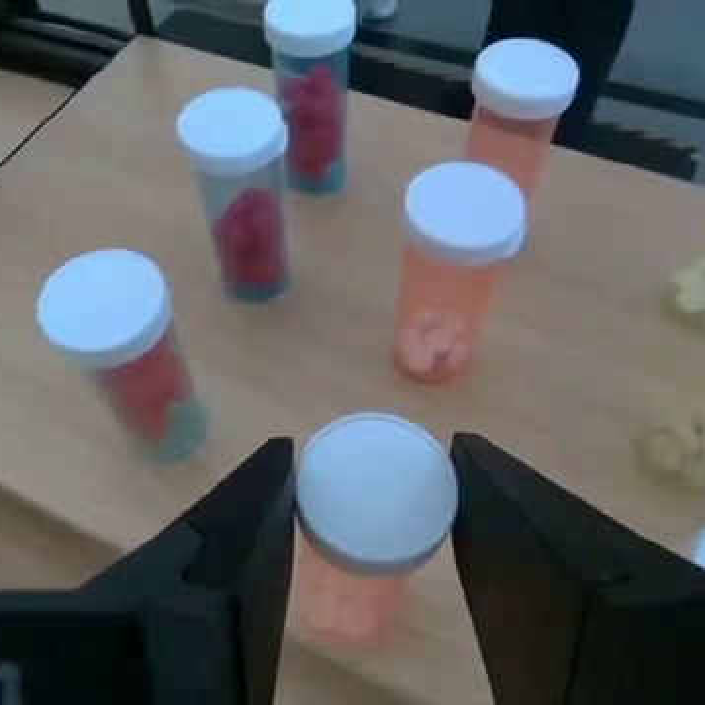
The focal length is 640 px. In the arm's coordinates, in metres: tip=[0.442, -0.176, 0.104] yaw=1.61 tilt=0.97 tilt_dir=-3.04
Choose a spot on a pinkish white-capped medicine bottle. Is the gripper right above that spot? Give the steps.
Pinkish white-capped medicine bottle: pixel (363, 570)
Going straight down, the gripper lands at: (370, 463)
Gap right in the picture ≈ -0.003 m
Gap up in the picture ≈ -0.020 m
Picture right, in the arm's axes = (cos(yaw), sin(yaw)) = (cos(1.61), sin(1.61)) = (-0.039, 0.999)
Picture up, in the arm's axes = (-sin(yaw), cos(yaw)) = (-0.999, -0.039)
Move = gap right × picture right + gap up × picture up = -0.003 × (-0.039, 0.999) + (-0.020) × (-0.999, -0.039) = (0.020, -0.002) m
New position = tip + move = (0.442, -0.176) + (0.020, -0.002) = (0.462, -0.178) m
Distance to move = √(0.020² + (-0.002)²) = 0.02010 m
Lined up (within 0.02 m)? 0.02010 ≥ 0.02, so no
